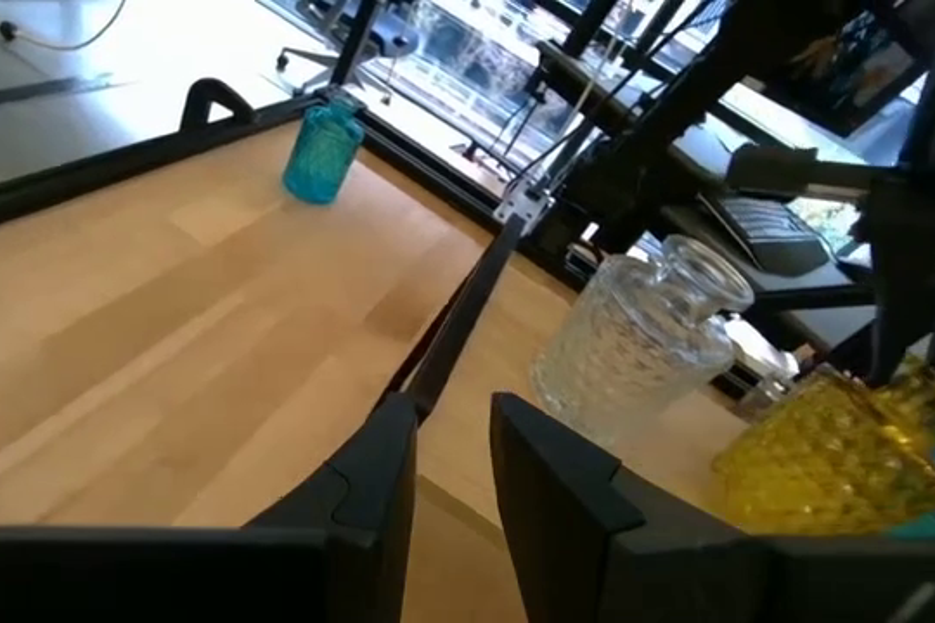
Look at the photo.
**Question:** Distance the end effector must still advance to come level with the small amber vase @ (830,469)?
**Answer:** approx. 113 mm

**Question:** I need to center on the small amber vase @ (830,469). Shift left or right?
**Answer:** right

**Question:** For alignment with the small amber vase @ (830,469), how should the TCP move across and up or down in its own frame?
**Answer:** 182 mm to the right, then 93 mm down

